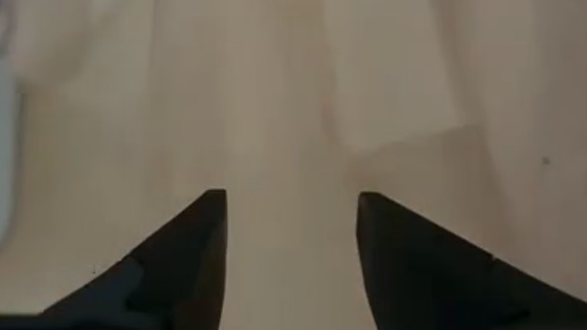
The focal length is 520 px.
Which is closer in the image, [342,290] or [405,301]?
[405,301]

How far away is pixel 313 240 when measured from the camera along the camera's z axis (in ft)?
0.598

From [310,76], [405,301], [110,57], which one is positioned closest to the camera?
[405,301]

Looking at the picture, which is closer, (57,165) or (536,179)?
(536,179)

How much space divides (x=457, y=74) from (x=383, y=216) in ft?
0.350

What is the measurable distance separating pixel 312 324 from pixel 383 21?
0.116 metres

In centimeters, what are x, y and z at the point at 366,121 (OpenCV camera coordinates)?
(2.6, -1.6, 19.1)

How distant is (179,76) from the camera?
0.790 ft

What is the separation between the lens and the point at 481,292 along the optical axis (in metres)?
0.068

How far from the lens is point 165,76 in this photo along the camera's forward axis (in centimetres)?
24.4

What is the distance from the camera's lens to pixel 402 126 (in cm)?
18.5

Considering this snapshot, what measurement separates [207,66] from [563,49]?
141 millimetres

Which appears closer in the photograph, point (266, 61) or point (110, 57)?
point (266, 61)

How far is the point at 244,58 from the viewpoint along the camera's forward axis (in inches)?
8.95

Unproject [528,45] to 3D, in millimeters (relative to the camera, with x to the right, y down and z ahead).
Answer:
(78, -40, 177)

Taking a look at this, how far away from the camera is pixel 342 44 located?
20.9cm

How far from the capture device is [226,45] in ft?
0.772

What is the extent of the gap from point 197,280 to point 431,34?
0.496 ft

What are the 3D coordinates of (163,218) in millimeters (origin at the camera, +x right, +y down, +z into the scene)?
(-53, 22, 213)

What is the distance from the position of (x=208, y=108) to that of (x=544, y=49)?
0.426 ft

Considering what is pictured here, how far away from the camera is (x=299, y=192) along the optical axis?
0.192 metres

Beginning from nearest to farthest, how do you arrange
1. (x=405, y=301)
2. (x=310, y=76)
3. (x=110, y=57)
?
1. (x=405, y=301)
2. (x=310, y=76)
3. (x=110, y=57)

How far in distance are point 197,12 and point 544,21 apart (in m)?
0.153
